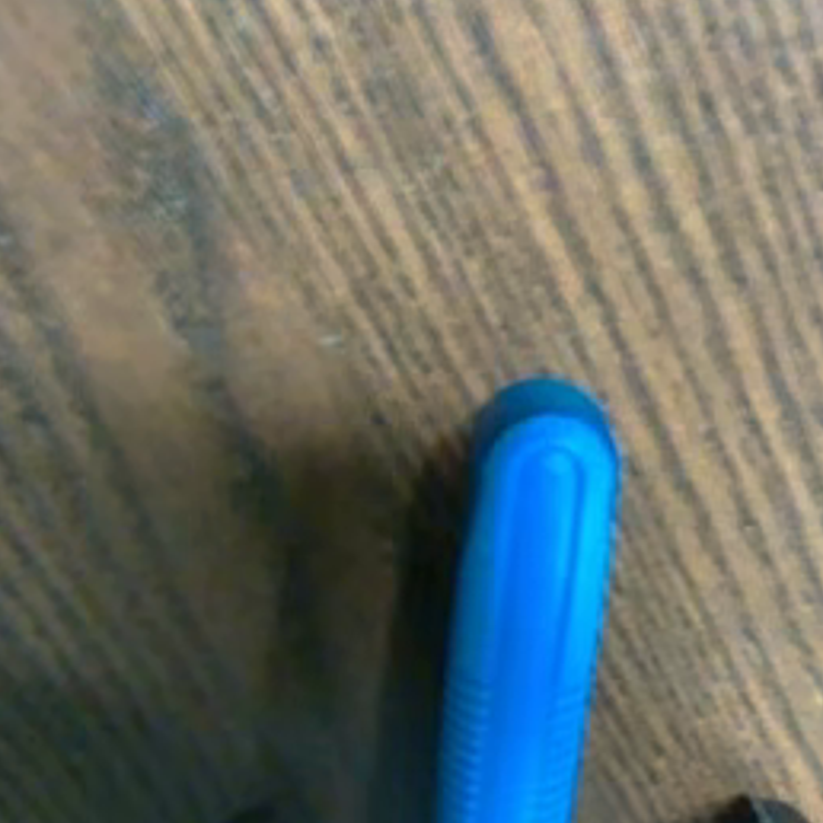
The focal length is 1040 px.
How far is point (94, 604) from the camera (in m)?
0.09
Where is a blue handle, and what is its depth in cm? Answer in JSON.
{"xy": [540, 534], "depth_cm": 7.5}
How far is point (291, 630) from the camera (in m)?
0.09
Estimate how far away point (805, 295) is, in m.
0.07
